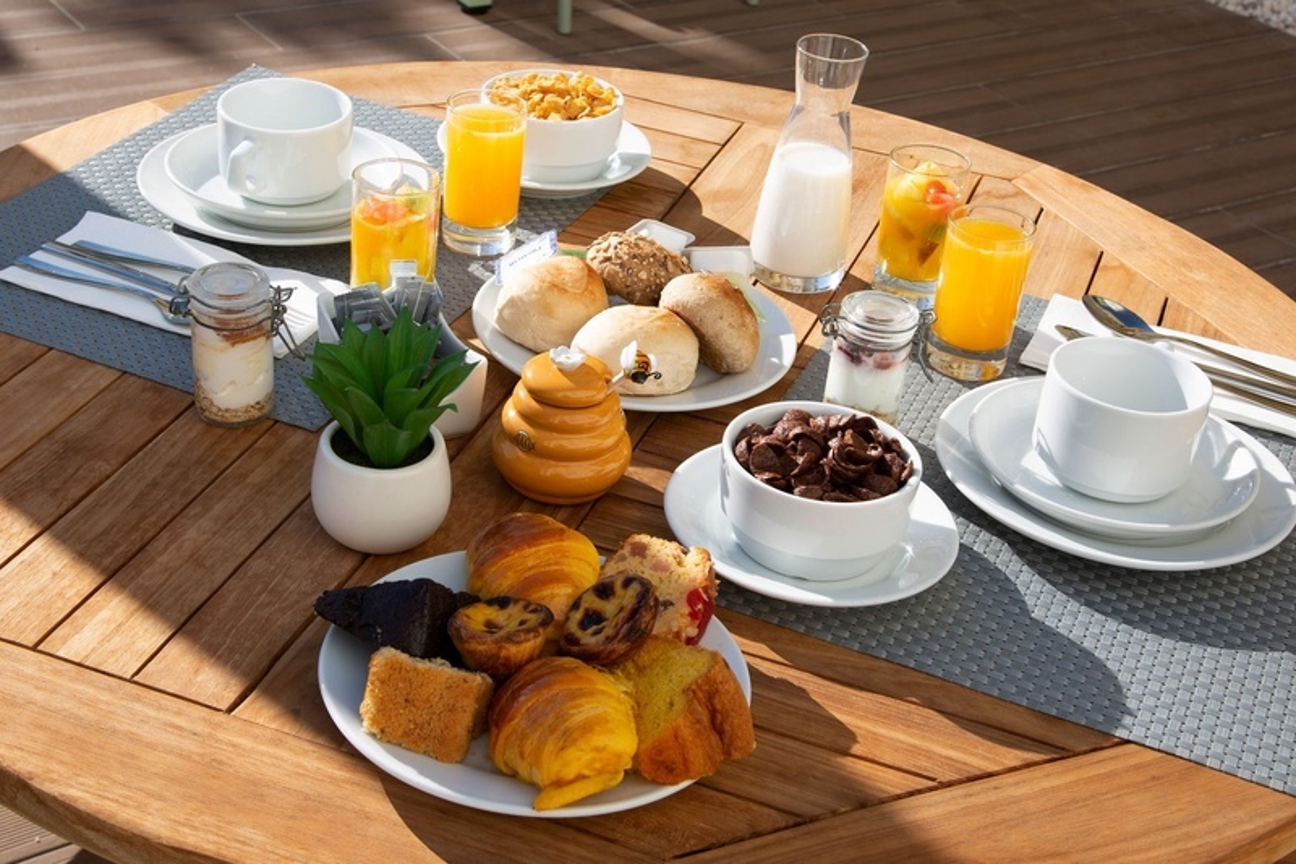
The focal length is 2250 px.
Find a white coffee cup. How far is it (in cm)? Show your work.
Location: (1120, 419)
Edges: (1035, 414), (1204, 422)
Apparent size = sqrt((1204 - 1035)**2 + (422 - 414)**2) = 169 px
Actual size ~ 9.9 cm
Depth = focal length * actual size / apparent size = 2250 * 9.9 / 169 = 131.8 cm
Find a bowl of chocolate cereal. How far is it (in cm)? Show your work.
Location: (817, 488)
Edges: (721, 467), (909, 508)
Apparent size = sqrt((909 - 721)**2 + (508 - 467)**2) = 192 px
Actual size ~ 10.7 cm
Depth = focal length * actual size / apparent size = 2250 * 10.7 / 192 = 125.4 cm
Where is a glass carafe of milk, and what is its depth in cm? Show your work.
Location: (810, 174)
Edges: (791, 290), (833, 38)
Apparent size = sqrt((833 - 791)**2 + (290 - 38)**2) = 255 px
Actual size ~ 17.8 cm
Depth = focal length * actual size / apparent size = 2250 * 17.8 / 255 = 157.1 cm
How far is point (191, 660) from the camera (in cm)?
117.2
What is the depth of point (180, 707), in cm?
114.3
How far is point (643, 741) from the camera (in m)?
1.094
